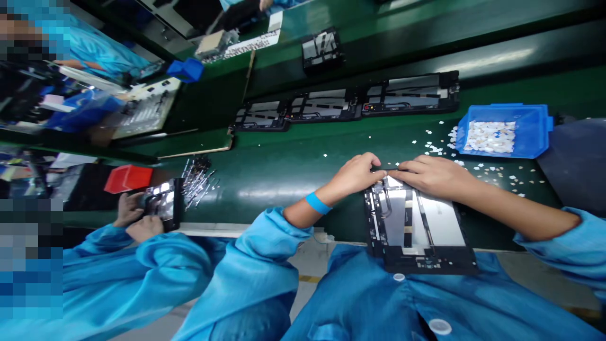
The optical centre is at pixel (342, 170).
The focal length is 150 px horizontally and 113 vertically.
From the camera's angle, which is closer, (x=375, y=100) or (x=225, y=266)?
(x=225, y=266)

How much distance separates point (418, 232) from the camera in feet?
0.95

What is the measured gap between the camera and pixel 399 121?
1.388 ft

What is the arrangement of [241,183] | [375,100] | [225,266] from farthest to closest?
[241,183] → [375,100] → [225,266]

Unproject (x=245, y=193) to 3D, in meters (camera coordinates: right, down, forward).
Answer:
(-0.314, 0.097, 0.488)

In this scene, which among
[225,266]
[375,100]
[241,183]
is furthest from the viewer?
[241,183]

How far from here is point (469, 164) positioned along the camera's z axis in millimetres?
345

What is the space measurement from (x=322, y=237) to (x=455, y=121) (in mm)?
516

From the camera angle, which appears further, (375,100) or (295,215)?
(375,100)

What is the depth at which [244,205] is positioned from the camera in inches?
18.70

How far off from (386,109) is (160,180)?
0.99 metres

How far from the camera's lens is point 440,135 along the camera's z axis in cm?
38.0

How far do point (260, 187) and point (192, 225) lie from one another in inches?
12.31

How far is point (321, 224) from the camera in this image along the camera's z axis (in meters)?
0.40

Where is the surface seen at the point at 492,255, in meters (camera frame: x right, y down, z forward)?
(0.366, 0.274, 0.365)

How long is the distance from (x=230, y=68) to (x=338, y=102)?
65.6cm

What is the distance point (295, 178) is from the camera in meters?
0.46

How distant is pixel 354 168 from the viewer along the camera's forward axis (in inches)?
11.02

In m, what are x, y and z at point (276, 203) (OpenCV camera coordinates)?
(-0.197, 0.129, 0.450)

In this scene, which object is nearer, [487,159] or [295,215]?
[295,215]

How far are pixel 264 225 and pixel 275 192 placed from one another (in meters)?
0.22

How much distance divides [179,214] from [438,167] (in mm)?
849

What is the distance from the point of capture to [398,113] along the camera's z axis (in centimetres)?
42.1
